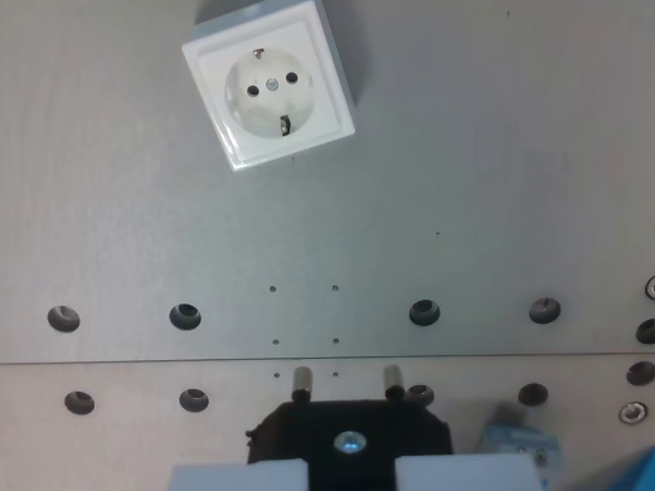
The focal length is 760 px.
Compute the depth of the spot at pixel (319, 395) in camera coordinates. 18.5 in or so.
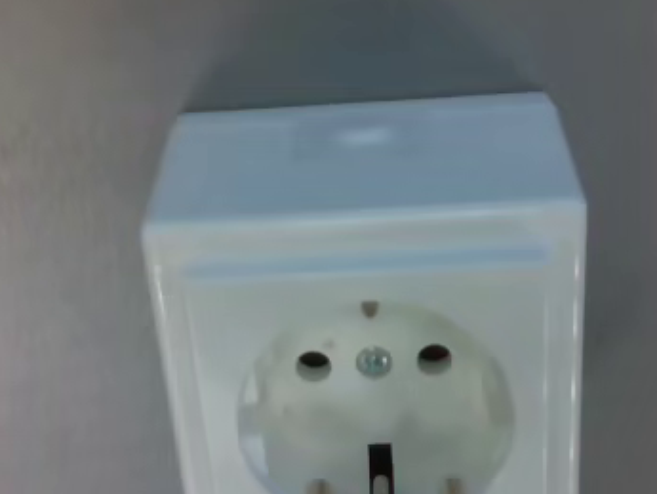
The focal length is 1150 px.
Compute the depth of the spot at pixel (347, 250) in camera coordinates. 5.7 in or so.
